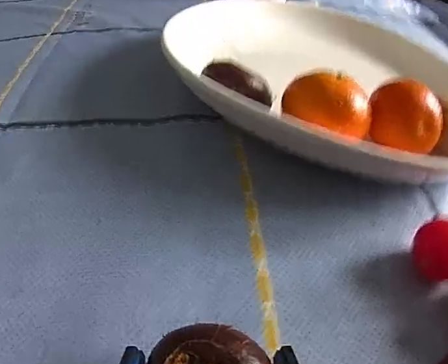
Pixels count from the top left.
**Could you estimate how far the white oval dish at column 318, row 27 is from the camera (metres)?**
Roughly 0.361 m

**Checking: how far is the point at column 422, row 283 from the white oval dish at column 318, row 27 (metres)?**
Roughly 0.276 m

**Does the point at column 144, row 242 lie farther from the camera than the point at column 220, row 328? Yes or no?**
Yes

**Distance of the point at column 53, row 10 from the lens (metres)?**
Roughly 0.408 m

